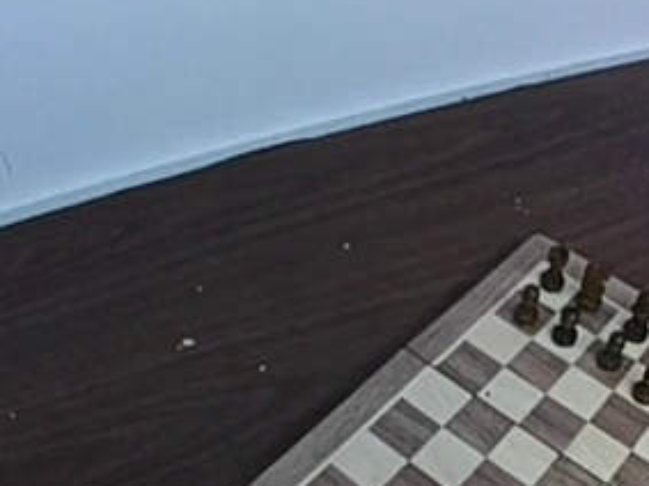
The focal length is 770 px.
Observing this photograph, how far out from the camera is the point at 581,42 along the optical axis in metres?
0.752

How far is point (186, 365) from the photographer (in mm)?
494

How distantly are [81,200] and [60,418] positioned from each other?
0.213 metres

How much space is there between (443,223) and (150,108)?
0.257 meters

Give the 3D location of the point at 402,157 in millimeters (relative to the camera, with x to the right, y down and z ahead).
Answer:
(65, -72, 642)

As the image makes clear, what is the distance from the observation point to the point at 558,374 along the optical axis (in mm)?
445

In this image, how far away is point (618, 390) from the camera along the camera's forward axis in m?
0.432

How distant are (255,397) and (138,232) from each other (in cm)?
18.3

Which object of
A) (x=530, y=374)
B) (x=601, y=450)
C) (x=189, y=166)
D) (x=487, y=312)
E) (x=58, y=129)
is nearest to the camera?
(x=601, y=450)

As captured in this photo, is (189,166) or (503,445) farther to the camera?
(189,166)

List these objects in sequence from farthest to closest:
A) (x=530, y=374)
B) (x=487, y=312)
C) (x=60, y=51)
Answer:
(x=60, y=51), (x=487, y=312), (x=530, y=374)

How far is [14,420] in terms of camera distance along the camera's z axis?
0.464m

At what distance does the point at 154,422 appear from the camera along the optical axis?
1.520 feet

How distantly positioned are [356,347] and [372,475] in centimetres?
11.1

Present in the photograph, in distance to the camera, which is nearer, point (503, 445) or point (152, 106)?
point (503, 445)

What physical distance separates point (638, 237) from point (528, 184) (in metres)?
0.101

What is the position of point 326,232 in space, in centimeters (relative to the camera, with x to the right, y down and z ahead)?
(0.2, -0.8, 57.8)

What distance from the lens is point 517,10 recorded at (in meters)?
0.697

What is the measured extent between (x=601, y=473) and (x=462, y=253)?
210 millimetres

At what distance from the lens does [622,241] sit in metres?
0.559

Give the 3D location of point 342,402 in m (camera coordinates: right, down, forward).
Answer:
(0.010, 0.098, 0.470)

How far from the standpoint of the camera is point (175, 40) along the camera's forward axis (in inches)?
23.38

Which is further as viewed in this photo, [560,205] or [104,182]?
[104,182]
